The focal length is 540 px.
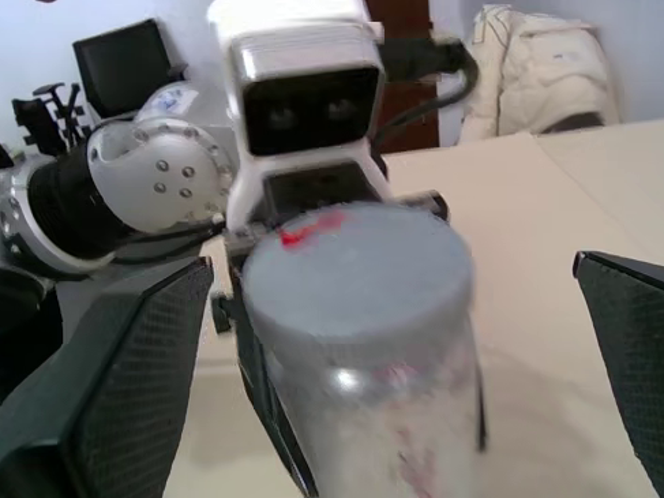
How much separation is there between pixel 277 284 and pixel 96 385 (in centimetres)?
4.9

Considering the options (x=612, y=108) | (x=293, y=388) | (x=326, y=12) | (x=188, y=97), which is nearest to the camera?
(x=293, y=388)

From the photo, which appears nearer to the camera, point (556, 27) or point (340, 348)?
point (340, 348)

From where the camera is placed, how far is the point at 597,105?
41.06 inches

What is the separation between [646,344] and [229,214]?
0.480 ft

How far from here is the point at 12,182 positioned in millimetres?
269

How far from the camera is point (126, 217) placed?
260 millimetres

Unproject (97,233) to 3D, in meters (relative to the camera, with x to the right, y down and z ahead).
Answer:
(-0.117, -0.008, 0.271)

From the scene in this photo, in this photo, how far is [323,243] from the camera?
0.117 m

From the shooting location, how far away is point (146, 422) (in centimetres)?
7.3

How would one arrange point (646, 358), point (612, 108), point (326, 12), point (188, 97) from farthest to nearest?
point (612, 108) > point (188, 97) > point (326, 12) > point (646, 358)

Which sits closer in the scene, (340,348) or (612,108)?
(340,348)

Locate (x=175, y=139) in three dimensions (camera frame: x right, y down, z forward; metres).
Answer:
(-0.070, -0.049, 0.239)

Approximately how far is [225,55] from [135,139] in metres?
0.112

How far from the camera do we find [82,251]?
278mm

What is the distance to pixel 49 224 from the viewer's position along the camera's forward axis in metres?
0.265

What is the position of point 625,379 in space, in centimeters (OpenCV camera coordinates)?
(4.8, 2.1, 8.5)

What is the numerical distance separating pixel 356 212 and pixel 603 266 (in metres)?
0.056

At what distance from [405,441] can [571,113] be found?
3.467 feet

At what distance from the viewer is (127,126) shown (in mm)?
251

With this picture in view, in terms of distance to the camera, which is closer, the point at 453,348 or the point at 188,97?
the point at 453,348

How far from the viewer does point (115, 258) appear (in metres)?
0.321

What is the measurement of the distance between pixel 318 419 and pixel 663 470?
0.189ft
